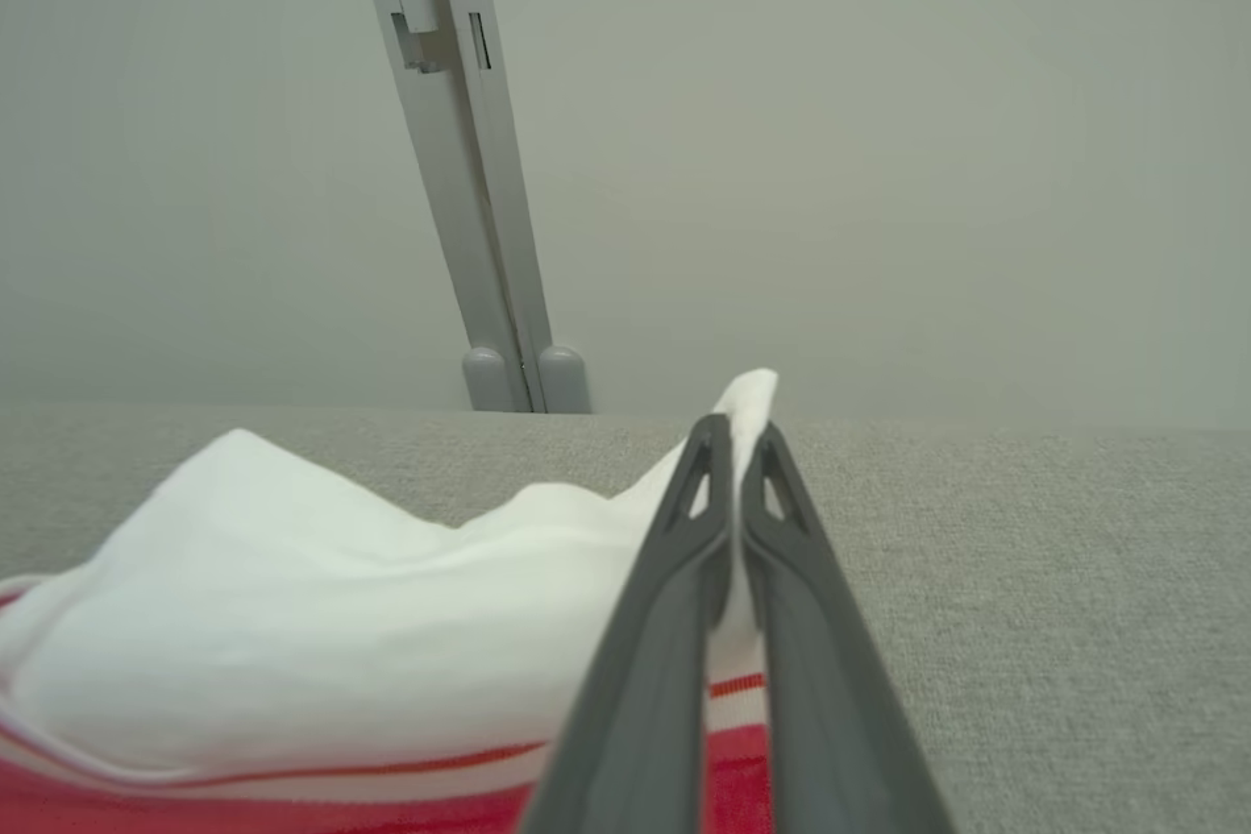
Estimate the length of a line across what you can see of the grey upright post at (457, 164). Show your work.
True size ~ 7.9 cm
Endpoints: (420, 173), (518, 150)
Apparent size = sqrt((518 - 420)**2 + (173 - 150)**2) = 101 px
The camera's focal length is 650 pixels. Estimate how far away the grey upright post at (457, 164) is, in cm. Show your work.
Distance from the camera = focal length * true size / apparent size = 650 * 7.9 / 101 = 50.8 cm
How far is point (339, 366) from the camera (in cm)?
59.2
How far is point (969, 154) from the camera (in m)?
0.477
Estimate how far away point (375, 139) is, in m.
0.480
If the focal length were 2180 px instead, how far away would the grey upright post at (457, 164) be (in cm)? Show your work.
Distance from the camera = focal length * true size / apparent size = 2180 * 7.9 / 101 = 170.5 cm
